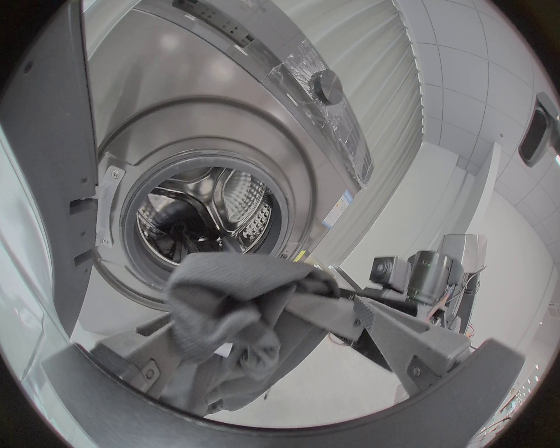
(1) Tell me which of the point at <388, 171> and the point at <320, 174> is more distant from the lens.
Solution: point at <388, 171>
(2) What's the depth of the point at <302, 150> in this frame? In meters, please. Number only.
Solution: 0.243
(3) Which is farther from the spot the photo was taken from, the point at <395, 228> or the point at <377, 103>?
Solution: point at <395, 228>
(4) Estimate the distance from the camera to the point at <159, 221>. In meters, please. Number only.
Solution: 0.453
